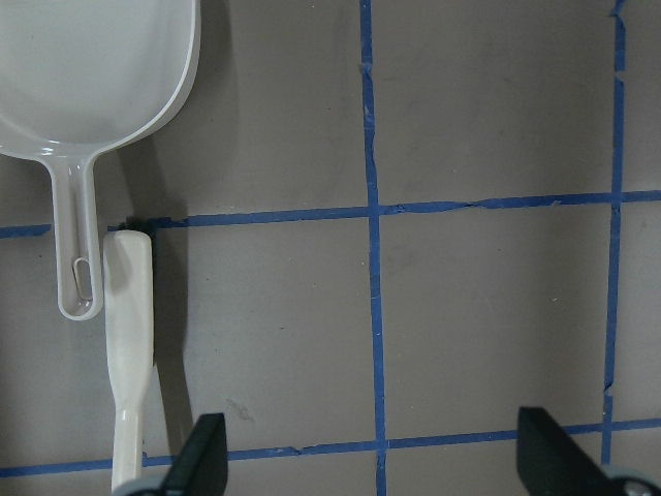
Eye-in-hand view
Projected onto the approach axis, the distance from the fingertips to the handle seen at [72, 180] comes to 22.5 cm.
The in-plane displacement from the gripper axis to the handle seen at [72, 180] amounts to 21.6 cm to the left and 8.6 cm up.
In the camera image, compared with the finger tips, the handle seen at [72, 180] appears higher.
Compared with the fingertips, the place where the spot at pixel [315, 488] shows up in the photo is lower.
